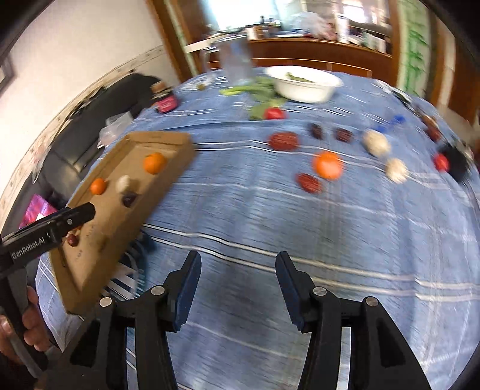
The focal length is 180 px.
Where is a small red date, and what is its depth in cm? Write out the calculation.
Position in the image: (309, 183)
Edges: (295, 175), (321, 191)
Apparent span = sqrt((321 - 295)**2 + (191 - 175)**2) = 31 px
True span ~ 3.3 cm
Distance = focal length * true span / apparent span = 180 * 3.3 / 31 = 19.2 cm
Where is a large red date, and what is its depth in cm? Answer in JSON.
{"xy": [283, 141], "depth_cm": 22.5}
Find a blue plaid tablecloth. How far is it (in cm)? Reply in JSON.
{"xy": [300, 228], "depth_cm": 17.4}
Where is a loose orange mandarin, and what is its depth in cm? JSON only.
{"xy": [327, 165], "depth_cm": 18.4}
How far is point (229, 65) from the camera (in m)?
0.340
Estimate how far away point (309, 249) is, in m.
0.160
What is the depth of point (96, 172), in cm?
29.4
